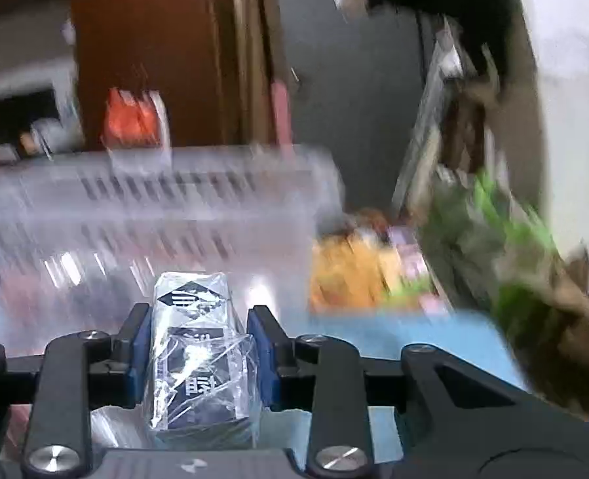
i need the depth for the spot at pixel (511,121)
(in m) No need to be exact.

~1.23 m.

I'd like the distance from the camera to the spot at pixel (472,19). (in m) No need to be exact.

~1.08 m.

What depth would a depth sensor at the camera report for the spot at pixel (238,254), in m? No need to be exact.

~0.26 m.

Please tell me whether the spot at pixel (270,79) or the spot at pixel (454,325) is farther from the camera.

The spot at pixel (270,79).

depth of the spot at pixel (143,222)
(in m) No need to be exact.

~0.24 m.

